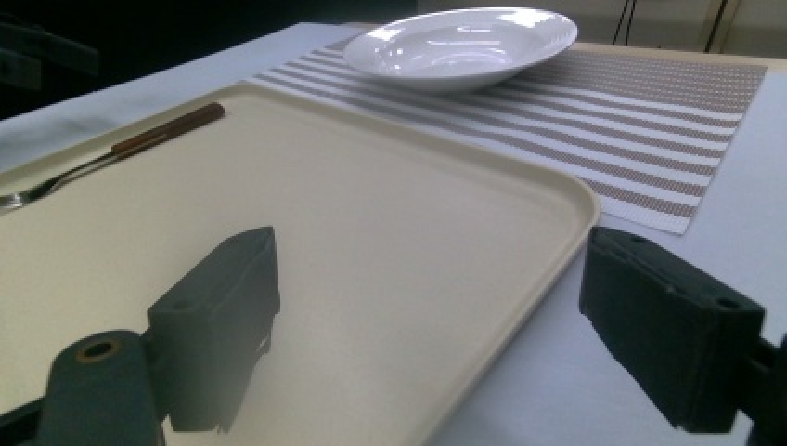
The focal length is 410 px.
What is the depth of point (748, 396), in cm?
6.3
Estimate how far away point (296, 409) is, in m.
0.143
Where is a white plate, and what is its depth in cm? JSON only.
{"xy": [457, 51], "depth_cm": 41.9}
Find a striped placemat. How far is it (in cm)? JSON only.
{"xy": [626, 119], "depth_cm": 28.2}
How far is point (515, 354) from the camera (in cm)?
15.4
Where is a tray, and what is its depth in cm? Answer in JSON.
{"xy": [433, 229], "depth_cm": 21.1}
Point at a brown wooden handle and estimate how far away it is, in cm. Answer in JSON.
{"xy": [206, 114], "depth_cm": 36.6}
